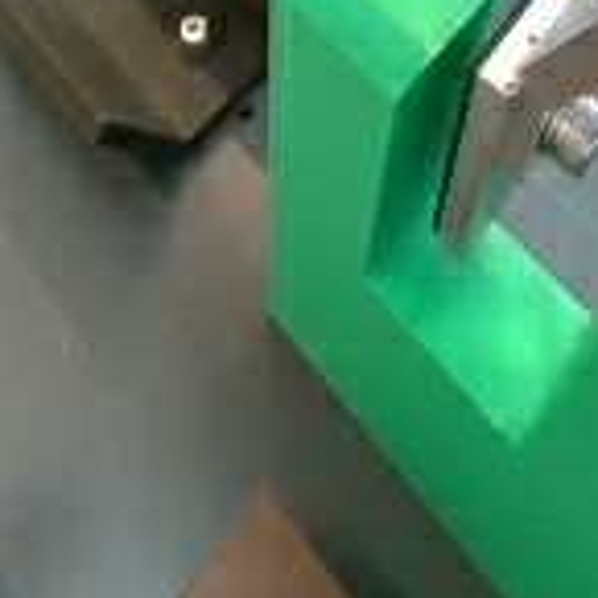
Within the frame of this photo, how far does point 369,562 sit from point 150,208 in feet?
0.346

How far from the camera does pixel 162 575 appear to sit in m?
0.171

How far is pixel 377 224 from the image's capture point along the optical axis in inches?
5.08

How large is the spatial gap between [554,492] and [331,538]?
0.215ft

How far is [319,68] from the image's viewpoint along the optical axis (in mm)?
114

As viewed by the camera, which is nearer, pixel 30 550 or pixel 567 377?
pixel 567 377

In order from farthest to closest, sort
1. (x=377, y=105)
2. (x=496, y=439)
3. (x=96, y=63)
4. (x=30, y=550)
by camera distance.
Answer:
(x=96, y=63) → (x=30, y=550) → (x=496, y=439) → (x=377, y=105)

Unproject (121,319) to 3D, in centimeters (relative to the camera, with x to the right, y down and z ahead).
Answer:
(-5.4, 0.4, 19.5)

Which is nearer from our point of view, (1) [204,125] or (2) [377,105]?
(2) [377,105]

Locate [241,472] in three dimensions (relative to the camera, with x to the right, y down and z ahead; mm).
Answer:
(-16, 35, 181)

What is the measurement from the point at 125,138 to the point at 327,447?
89 millimetres

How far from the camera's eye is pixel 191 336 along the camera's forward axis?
19.4 centimetres

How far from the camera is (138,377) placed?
0.189 metres

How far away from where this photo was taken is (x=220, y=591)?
5.57 inches

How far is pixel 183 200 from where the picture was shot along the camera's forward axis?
21.1 cm

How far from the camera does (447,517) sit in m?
0.173

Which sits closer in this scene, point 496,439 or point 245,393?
point 496,439

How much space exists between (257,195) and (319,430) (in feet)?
0.206

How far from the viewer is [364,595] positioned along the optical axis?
0.171 m

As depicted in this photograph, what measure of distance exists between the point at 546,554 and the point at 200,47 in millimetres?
160

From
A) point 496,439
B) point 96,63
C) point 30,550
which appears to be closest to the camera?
point 496,439

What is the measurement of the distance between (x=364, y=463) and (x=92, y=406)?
0.078m

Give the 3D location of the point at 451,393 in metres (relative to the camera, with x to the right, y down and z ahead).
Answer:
(0.032, 0.015, 0.139)
